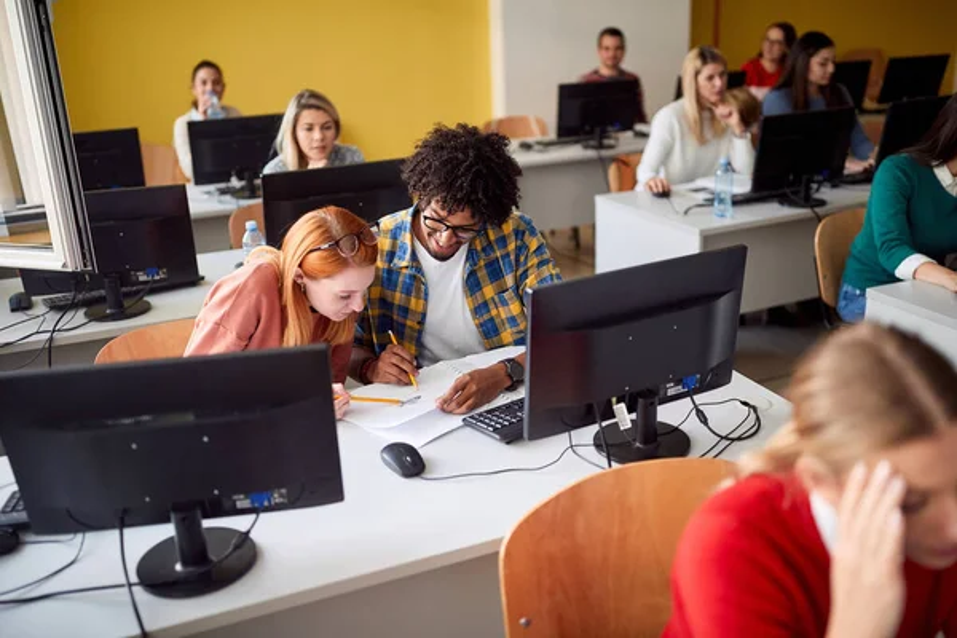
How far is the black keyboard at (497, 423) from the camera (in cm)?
181.6
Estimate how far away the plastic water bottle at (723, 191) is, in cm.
360.4
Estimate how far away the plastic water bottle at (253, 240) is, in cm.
295.1
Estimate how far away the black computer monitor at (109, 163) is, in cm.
375.8
